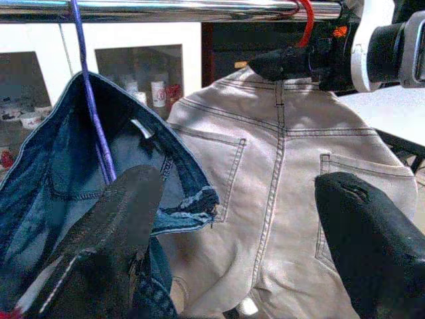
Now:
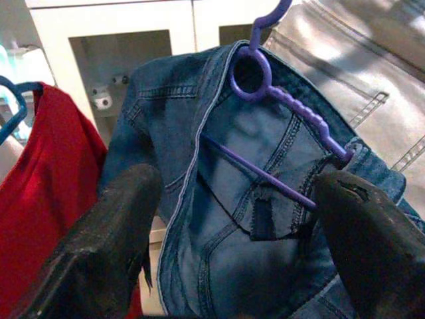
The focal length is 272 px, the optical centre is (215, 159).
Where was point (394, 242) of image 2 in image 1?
on the gripper
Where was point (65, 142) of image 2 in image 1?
out of view
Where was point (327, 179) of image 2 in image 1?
on the gripper
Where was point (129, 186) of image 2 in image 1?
on the gripper
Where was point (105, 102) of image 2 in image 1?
out of view
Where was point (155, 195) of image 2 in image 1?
on the gripper
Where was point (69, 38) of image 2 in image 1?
out of view
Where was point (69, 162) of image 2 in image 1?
out of view
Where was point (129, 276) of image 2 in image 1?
on the gripper
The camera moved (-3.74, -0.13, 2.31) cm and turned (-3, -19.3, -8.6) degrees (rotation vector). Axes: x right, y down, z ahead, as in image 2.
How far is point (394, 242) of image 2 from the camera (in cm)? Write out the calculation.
In image 1: it moves with the camera, so can't triangulate
Depth by eye ≈ 6.2 cm
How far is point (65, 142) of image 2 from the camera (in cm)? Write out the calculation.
In image 1: out of view, so can't triangulate
Depth by eye ≈ 27.6 cm
